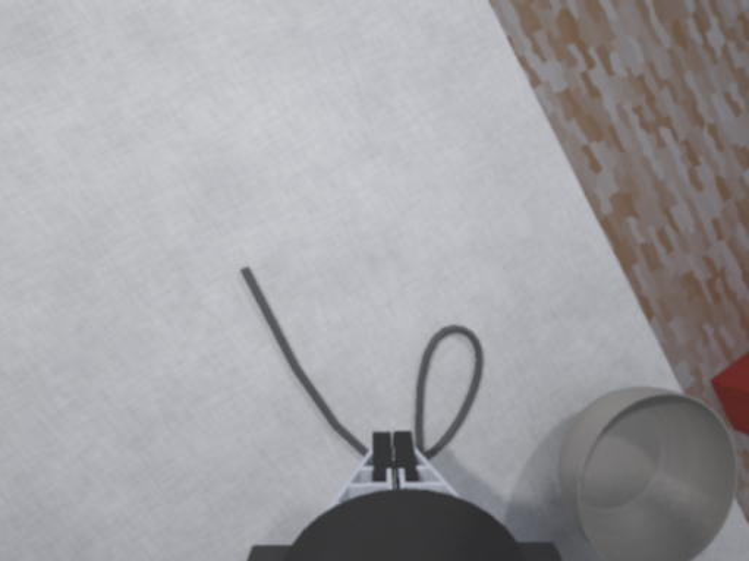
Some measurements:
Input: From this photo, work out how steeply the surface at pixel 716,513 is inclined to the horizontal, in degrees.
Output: 88
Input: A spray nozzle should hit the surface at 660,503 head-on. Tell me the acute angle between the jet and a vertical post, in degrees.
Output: 49
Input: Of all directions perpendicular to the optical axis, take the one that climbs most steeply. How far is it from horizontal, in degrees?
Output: 10
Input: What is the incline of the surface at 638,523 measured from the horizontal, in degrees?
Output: 51
